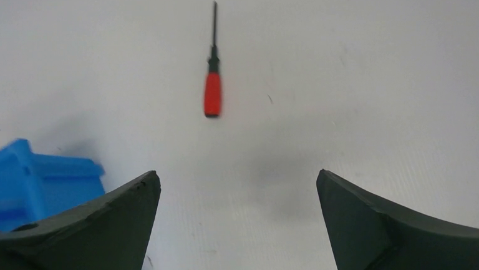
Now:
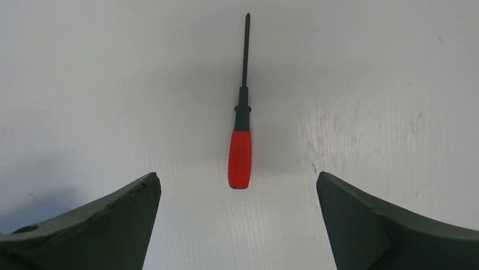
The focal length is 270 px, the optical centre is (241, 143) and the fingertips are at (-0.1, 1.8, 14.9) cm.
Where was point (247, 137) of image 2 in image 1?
[218, 79]
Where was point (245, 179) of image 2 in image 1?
[217, 106]
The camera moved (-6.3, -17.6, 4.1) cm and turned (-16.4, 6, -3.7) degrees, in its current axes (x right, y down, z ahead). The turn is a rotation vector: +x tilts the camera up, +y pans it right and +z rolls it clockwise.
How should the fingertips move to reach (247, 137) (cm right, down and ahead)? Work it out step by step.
In image 1: (218, 79)
Lens distortion: small
With the camera's turn undone = (218, 79) rotated by (16.4, -6, 3.7) degrees = (192, -16)
Parallax in y = -16 - 137 = -153 px
Pixels from centre = -16 - 143 = -159 px
Depth = (focal length · move down - pixels from centre · move ahead) / parallax = (270 · (-17.6) - (-159) · 4.1) / (-153) = (-4752 - (-651.9)) / (-153) = -4100.1 / (-153) = 26.8 cm
Right of the camera = (x - centre x) · depth / focal length = (247 - 241) · 26.8 / 270 = 0.6 cm
Down from the camera = (y - centre y) · depth / focal length = (137 - 143) · 26.8 / 270 = -0.6 cm
Offset = (right, down, depth) - fingertips = (0.6, -0.6, 26.8) - (-0.1, 1.8, 14.9) = (0.7, -2.4, 11.9) cm
Between the fingers? no
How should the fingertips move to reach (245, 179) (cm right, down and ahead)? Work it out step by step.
In image 1: (217, 106)
Lens distortion: small
With the camera's turn undone = (217, 106) rotated by (16.4, -6, 3.7) degrees = (190, 18)
Parallax in y = 18 - 179 = -161 px
Pixels from centre = 18 - 143 = -125 px
Depth = (focal length · move down - pixels from centre · move ahead) / parallax = (270 · (-17.6) - (-125) · 4.1) / (-161) = (-4752 - (-512.5)) / (-161) = -4239.5 / (-161) = 26.3 cm
Right of the camera = (x - centre x) · depth / focal length = (245 - 241) · 26.3 / 270 = 0.4 cm
Down from the camera = (y - centre y) · depth / focal length = (179 - 143) · 26.3 / 270 = 3.5 cm
Offset = (right, down, depth) - fingertips = (0.4, 3.5, 26.3) - (-0.1, 1.8, 14.9) = (0.5, 1.7, 11.4) cm
Between the fingers? no
